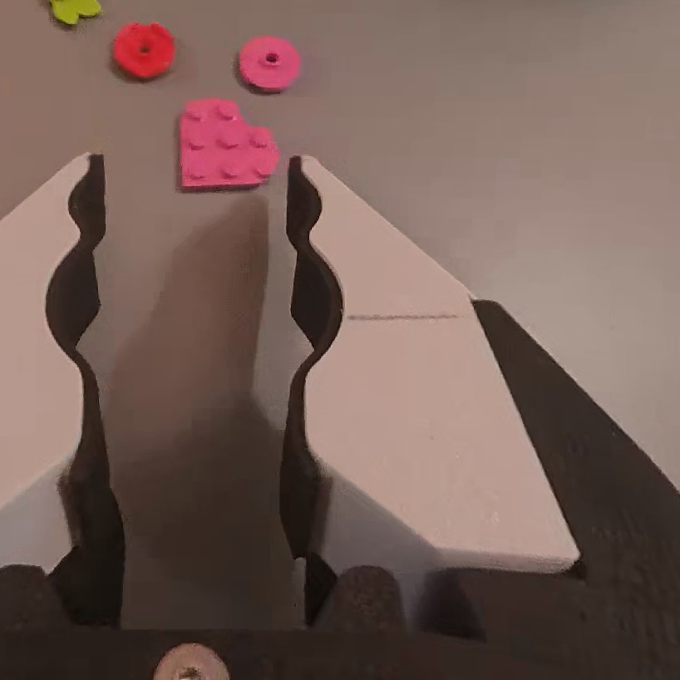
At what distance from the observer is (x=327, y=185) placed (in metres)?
0.119

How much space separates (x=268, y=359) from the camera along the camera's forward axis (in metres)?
0.155

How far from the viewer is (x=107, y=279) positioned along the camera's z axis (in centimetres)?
14.7

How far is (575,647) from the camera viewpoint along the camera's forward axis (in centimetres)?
6.7

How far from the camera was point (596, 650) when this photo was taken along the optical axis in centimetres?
6.7

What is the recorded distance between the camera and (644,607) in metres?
0.071

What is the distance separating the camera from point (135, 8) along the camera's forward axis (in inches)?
6.35
